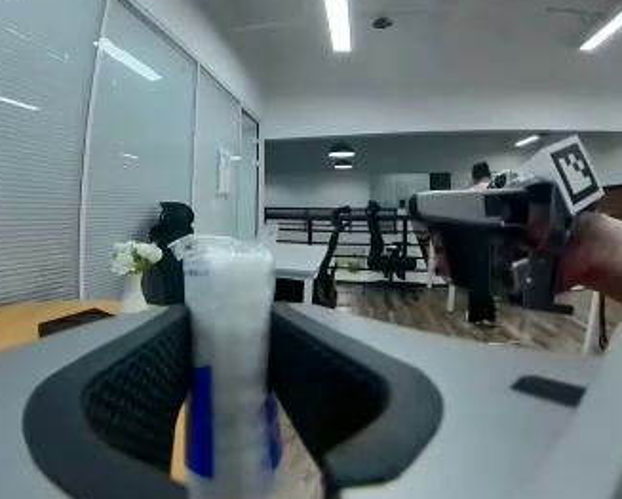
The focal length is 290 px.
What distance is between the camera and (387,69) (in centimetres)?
373.8

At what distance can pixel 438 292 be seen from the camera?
12.869ft

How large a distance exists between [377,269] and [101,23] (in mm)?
3728

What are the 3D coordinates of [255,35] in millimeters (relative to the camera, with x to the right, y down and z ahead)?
(-576, -2792, 3058)

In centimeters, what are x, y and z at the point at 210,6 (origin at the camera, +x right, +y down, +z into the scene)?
(-84.2, -232.3, 199.9)

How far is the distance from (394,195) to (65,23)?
229.41 inches

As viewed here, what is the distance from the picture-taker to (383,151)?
223.37 inches

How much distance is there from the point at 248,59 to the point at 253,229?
235.8cm

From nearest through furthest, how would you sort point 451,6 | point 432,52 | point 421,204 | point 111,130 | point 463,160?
point 421,204 < point 111,130 < point 451,6 < point 432,52 < point 463,160

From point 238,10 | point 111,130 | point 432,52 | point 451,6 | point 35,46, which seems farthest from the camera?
point 432,52

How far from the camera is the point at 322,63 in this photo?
3806 mm

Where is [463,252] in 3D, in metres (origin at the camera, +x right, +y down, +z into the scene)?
(0.144, 0.007, 0.280)

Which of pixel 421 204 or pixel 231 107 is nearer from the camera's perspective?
pixel 421 204

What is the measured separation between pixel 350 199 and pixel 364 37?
3.07 m

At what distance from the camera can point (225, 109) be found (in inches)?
103.27

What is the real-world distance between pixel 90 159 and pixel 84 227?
0.35 m

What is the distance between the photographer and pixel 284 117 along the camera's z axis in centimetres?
402.2

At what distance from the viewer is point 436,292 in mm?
3949

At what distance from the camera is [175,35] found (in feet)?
5.05

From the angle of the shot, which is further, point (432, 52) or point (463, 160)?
point (463, 160)

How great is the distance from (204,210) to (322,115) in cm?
253.6

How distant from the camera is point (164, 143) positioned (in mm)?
1669

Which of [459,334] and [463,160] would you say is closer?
[459,334]
